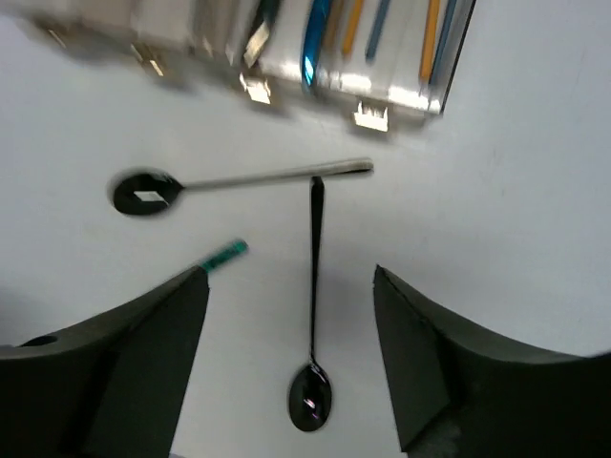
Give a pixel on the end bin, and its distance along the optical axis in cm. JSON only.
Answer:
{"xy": [401, 94], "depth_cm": 27.1}

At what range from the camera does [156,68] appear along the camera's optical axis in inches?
10.10

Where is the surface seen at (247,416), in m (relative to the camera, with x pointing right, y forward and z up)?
(-0.053, 0.342, -0.167)

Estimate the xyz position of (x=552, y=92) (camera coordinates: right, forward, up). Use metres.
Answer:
(0.172, 0.258, 0.100)

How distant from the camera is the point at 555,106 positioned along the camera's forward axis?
25.9cm

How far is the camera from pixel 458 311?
0.296 metres

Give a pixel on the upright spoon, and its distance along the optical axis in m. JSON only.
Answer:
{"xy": [313, 286], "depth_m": 0.309}

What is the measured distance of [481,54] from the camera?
0.852 ft

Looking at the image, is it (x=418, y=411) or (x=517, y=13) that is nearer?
(x=418, y=411)

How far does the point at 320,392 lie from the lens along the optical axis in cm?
31.0

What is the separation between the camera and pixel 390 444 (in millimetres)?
326

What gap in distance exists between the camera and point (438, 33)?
25.9cm

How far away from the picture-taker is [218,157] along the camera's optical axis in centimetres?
30.1

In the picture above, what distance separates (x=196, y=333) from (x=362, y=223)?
18.8 centimetres

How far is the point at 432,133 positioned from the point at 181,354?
9.21 inches

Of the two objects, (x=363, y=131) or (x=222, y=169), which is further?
(x=222, y=169)

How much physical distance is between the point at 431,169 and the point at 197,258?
204mm

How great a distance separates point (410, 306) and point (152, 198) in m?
0.253

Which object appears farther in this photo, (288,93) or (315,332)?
(315,332)
